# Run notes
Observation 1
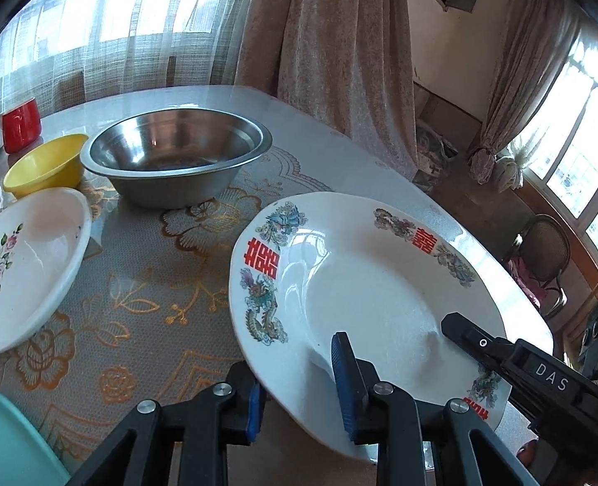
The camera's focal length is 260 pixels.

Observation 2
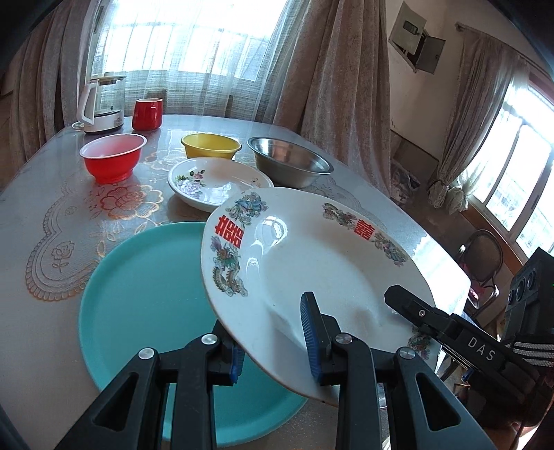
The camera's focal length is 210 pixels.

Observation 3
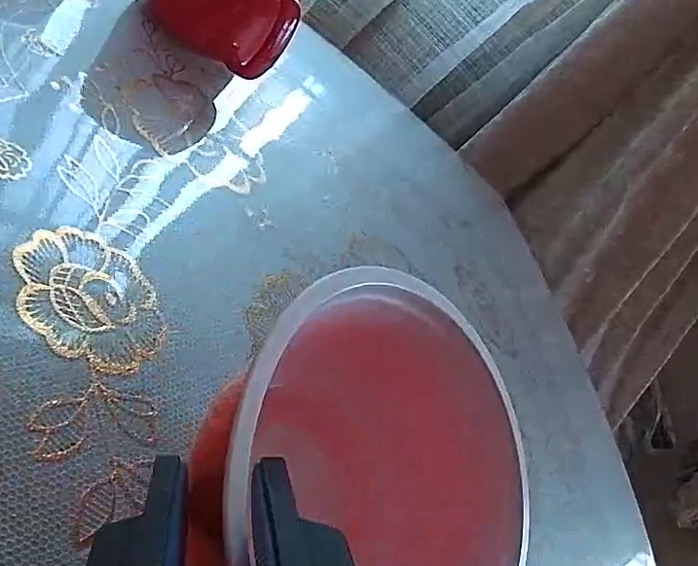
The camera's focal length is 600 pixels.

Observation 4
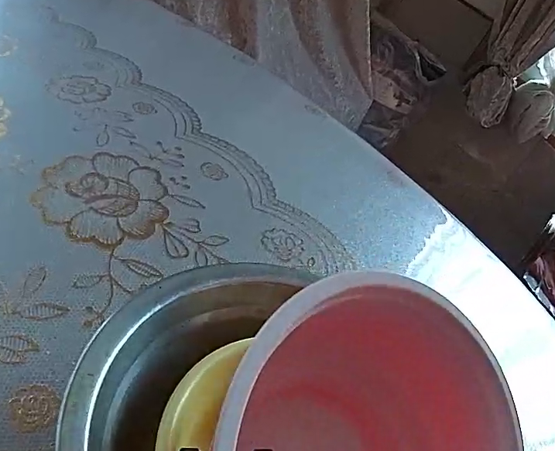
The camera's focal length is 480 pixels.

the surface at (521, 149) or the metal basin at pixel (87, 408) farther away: surface at (521, 149)
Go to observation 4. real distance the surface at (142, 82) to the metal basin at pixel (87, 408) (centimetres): 35.7
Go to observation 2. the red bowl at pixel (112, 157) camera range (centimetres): 20.8
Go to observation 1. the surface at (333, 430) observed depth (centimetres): 7.3
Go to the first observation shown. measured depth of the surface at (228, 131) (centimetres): 24.0
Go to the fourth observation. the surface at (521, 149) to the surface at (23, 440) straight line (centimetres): 206.5
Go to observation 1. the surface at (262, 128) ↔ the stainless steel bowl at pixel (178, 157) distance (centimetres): 9.5
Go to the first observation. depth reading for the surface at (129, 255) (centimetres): 15.4
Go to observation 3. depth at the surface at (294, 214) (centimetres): 31.8
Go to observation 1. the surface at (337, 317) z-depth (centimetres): 15.5
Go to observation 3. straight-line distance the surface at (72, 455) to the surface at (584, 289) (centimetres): 105.8
